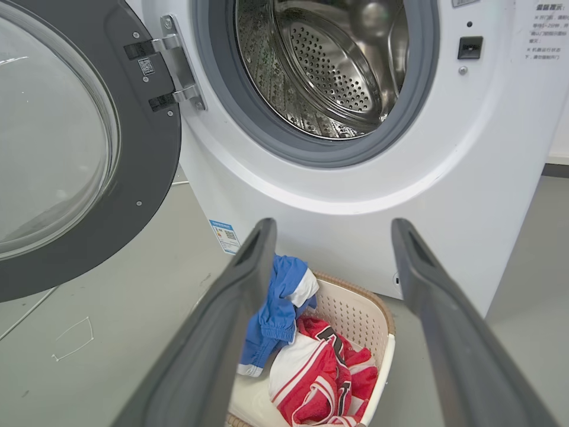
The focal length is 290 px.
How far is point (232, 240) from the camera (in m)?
0.701
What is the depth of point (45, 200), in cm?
38.0
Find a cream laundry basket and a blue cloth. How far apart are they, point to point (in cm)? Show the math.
Cream laundry basket: at (355, 312), depth: about 51.0 cm
Blue cloth: at (292, 288), depth: about 48.9 cm
Gap across the image: about 11.8 cm
Depth gap = 51.0 - 48.9 = 2.1 cm
Straight-line distance = sqrt(gap across the image^2 + depth gap^2) = sqrt(11.8^2 + 2.1^2) = 12.0 cm
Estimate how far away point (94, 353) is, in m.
0.615
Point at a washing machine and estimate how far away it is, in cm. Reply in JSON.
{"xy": [347, 114], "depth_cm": 80.0}
